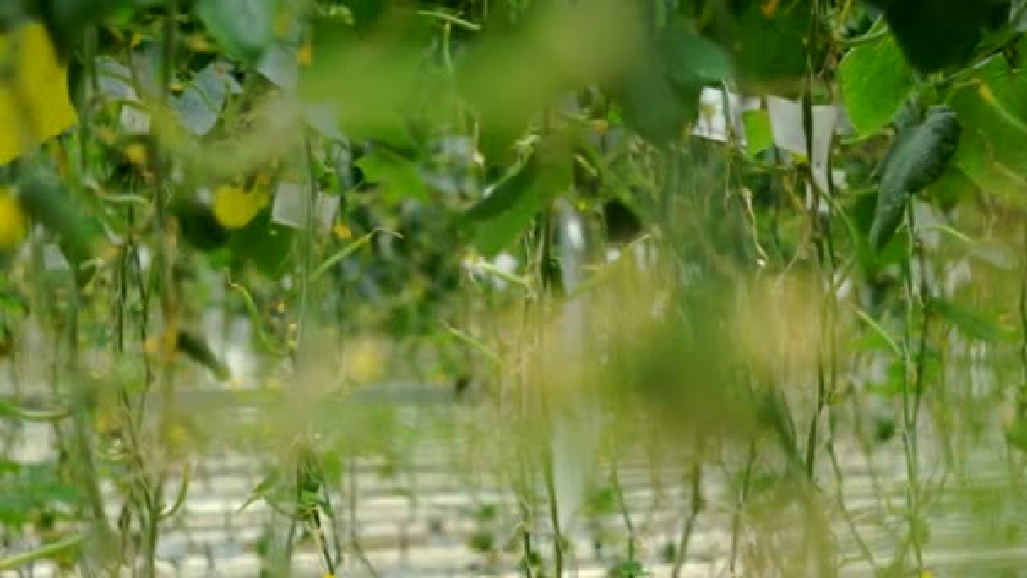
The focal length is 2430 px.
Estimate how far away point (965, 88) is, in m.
2.969
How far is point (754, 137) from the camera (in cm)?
330.5
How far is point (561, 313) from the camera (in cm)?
344.1
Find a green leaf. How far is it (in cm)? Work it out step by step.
Position in the image: (912, 169)
Endpoints: (870, 244), (950, 109)
Apparent span = √((950 - 870)² + (244 - 109)²) = 157 px
Real span ≈ 18.0 cm
Depth = focal length · real span / apparent span = 2430 · 18.0 / 157 = 278.6 cm
